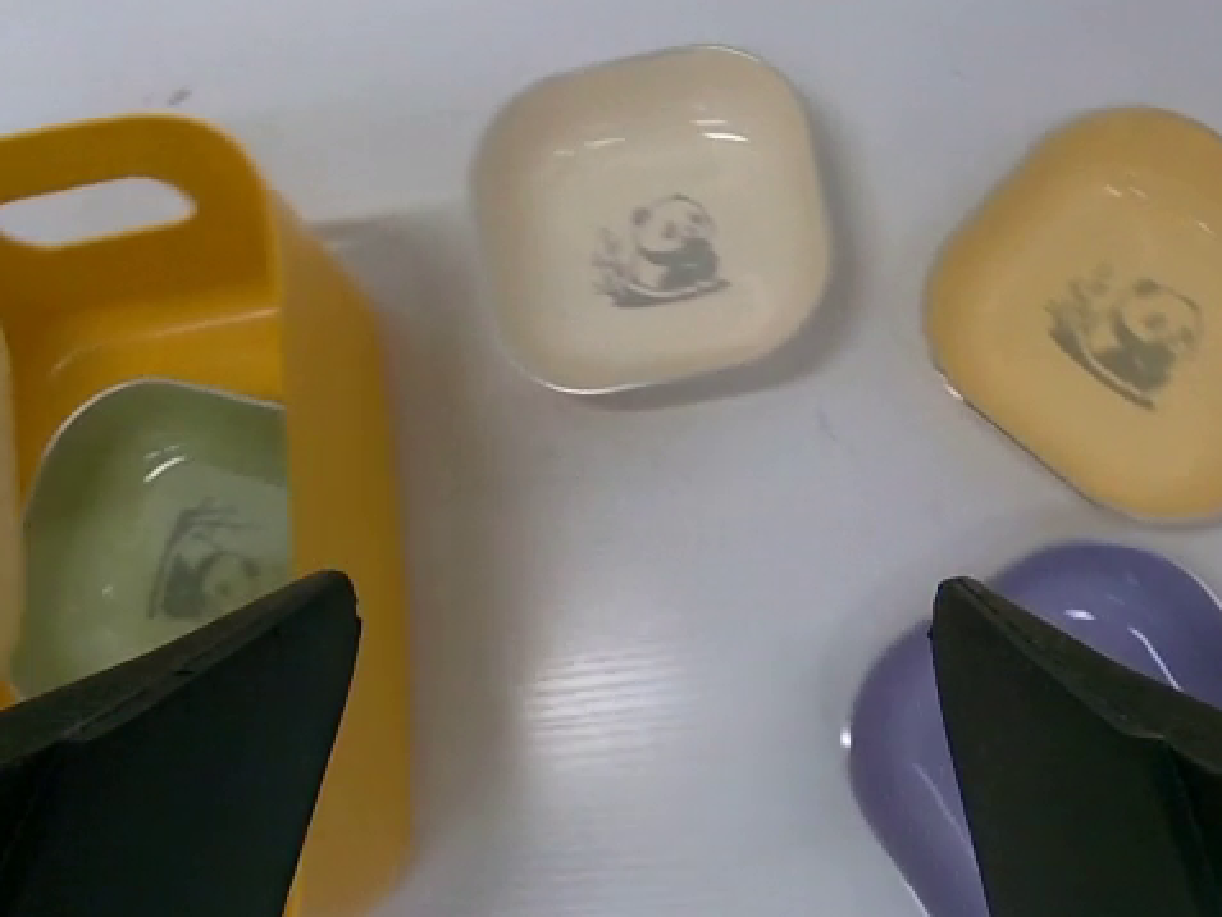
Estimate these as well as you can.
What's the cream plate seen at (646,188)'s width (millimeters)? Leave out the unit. 148
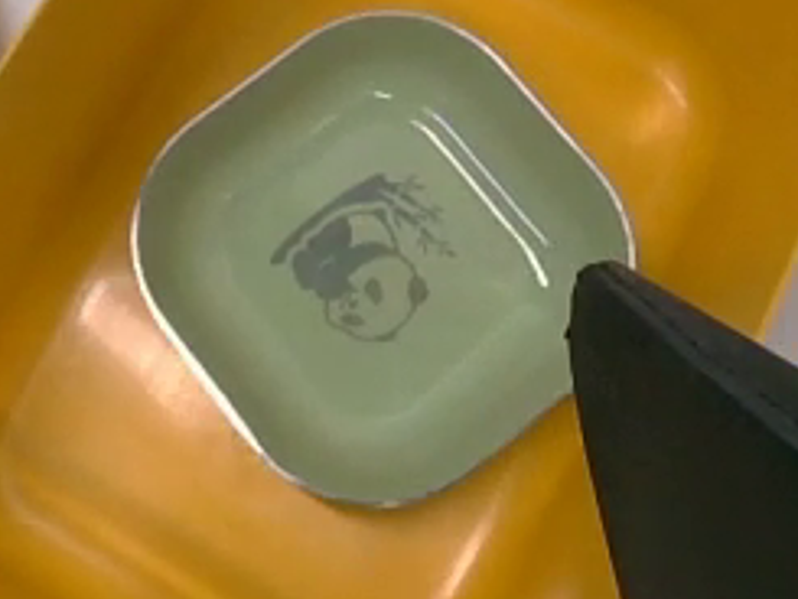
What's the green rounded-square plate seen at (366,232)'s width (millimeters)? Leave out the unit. 144
